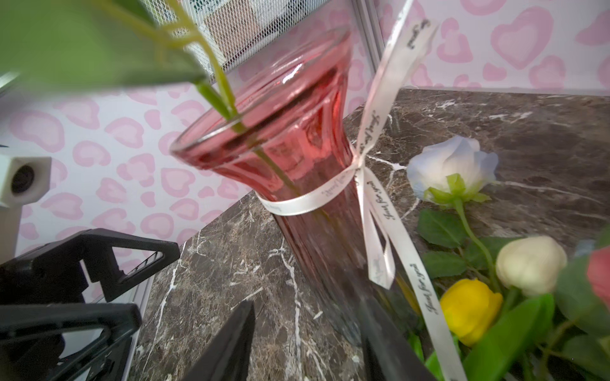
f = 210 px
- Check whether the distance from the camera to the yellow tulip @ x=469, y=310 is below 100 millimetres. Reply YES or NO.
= NO.
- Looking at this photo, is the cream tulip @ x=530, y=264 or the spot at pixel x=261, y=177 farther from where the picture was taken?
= cream tulip @ x=530, y=264
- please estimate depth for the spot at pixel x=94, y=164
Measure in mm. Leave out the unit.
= 444
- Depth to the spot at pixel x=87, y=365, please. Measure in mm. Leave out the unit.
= 114
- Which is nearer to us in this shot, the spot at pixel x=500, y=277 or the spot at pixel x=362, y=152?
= spot at pixel x=362, y=152
